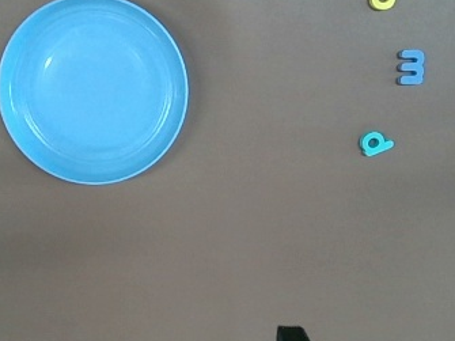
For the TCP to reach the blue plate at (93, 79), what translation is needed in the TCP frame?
Left by 5.8 centimetres, up by 9.0 centimetres, forward by 40.7 centimetres.

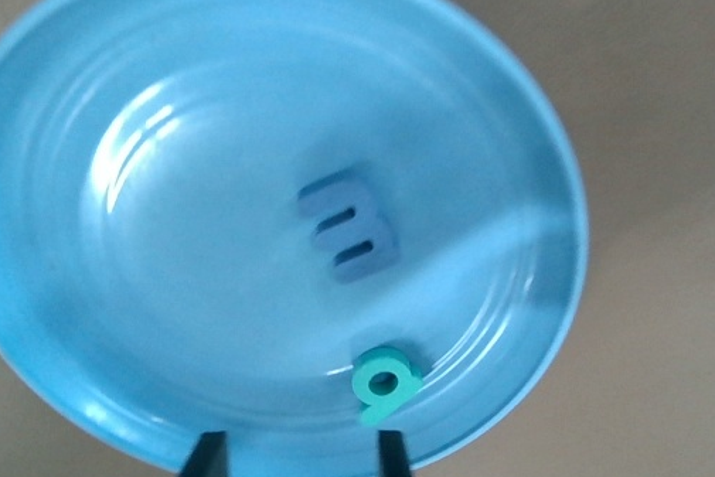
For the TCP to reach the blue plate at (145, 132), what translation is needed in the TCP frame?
Left by 4.9 centimetres, up by 9.8 centimetres, forward by 1.2 centimetres.

